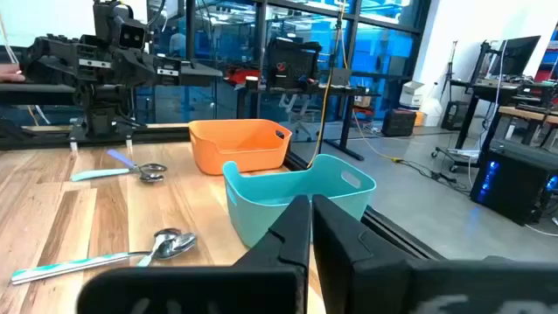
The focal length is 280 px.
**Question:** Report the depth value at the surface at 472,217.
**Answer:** 226.1 centimeters

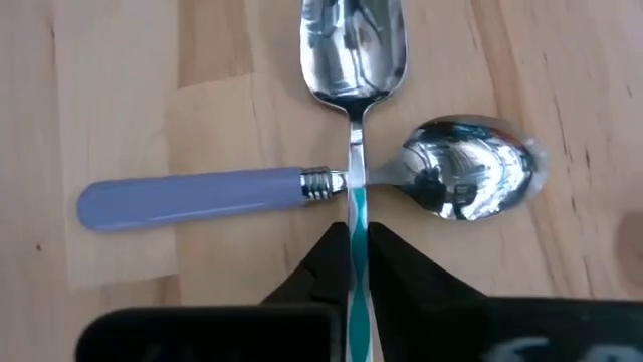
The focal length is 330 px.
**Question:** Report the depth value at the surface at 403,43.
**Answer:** 10.8 centimeters

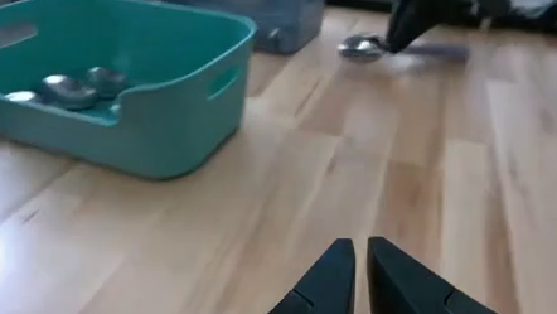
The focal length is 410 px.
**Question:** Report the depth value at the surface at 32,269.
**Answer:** 23.9 centimeters

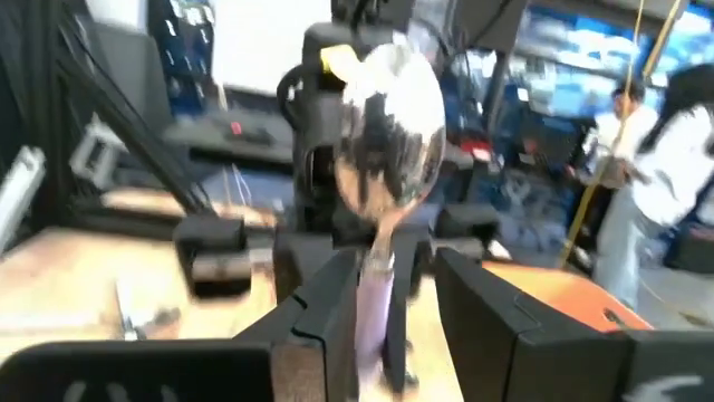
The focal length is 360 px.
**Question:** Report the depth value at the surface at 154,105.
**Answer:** 204.3 centimeters

